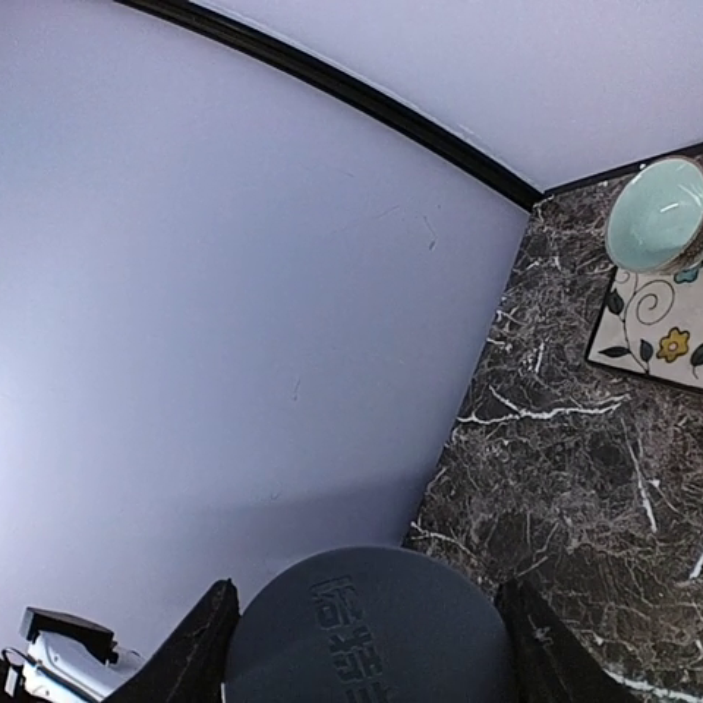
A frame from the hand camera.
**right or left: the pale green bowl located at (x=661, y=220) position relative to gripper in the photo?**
Right.

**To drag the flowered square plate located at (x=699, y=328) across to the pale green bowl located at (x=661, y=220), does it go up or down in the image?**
Up.

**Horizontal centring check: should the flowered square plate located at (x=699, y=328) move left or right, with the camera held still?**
Left.

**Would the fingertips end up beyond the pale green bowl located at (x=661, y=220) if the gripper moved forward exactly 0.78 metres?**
Yep.

